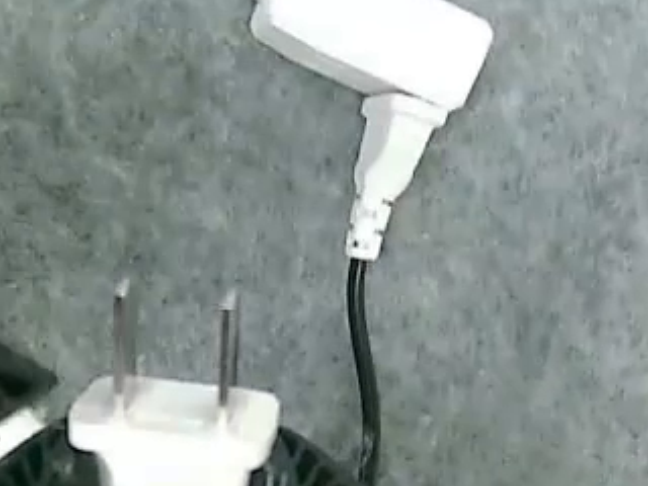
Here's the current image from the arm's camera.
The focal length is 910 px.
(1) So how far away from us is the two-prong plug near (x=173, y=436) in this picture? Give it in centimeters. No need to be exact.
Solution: The depth is 12 cm.
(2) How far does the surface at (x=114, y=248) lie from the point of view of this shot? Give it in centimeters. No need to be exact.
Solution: 21 cm or so.
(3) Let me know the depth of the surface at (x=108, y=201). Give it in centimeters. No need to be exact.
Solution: 21 cm from the camera.
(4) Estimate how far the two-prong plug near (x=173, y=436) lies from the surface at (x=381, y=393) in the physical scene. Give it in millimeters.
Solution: It's about 117 mm.
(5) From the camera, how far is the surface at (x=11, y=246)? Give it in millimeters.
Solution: It's 201 mm away.
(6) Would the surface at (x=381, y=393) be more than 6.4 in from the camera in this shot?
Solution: yes
